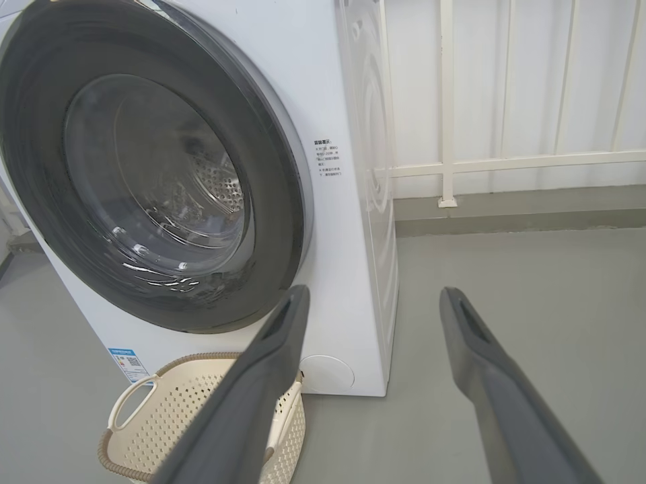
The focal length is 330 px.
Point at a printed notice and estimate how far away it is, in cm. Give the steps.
Position in the image: (327, 150)
Opposite edges: (325, 139), (330, 176)
Apparent size = sqrt((330 - 325)^2 + (176 - 139)^2) = 37 px
Physical size ≈ 4.6 cm
Distance = focal length * physical size / apparent size = 330 * 4.6 / 37 = 41.0 cm
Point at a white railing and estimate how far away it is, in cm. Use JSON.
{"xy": [513, 163], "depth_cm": 115.1}
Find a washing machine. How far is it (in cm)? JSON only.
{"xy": [180, 118], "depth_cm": 44.6}
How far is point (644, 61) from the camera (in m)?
1.007
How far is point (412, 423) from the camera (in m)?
0.557
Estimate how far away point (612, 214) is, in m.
1.093
